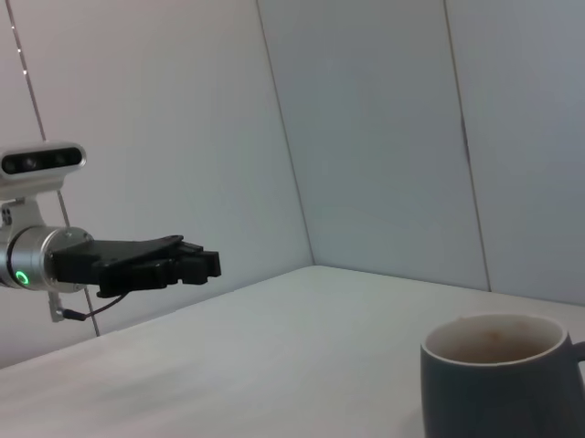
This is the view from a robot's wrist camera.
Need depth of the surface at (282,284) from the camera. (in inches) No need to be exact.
Roughly 37 inches from the viewpoint.

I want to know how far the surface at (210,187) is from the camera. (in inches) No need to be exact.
That's 37 inches.

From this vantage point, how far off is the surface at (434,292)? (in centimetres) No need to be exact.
73 centimetres.

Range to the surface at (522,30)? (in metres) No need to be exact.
Close to 0.56 metres.

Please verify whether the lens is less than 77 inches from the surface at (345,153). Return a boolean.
True

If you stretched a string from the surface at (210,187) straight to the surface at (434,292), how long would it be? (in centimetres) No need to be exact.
My estimate is 42 centimetres.

